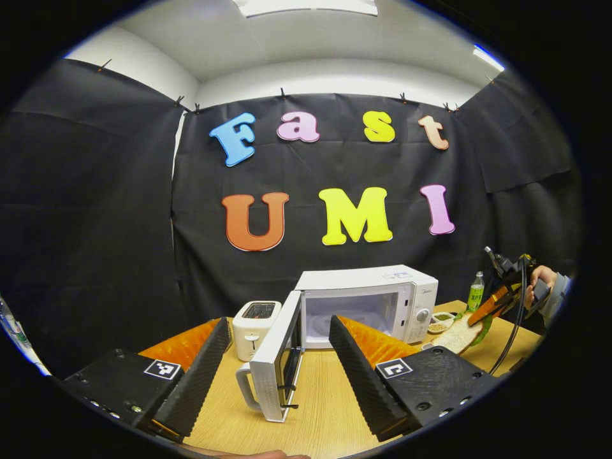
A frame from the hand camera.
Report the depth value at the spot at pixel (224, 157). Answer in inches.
37.9 inches.
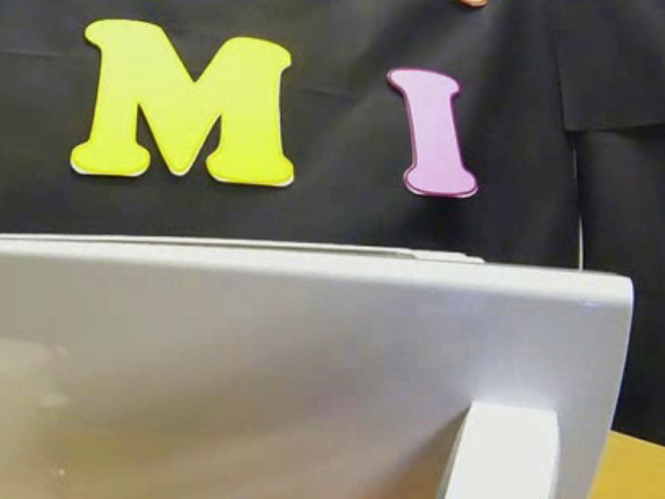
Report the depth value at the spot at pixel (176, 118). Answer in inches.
30.4 inches.
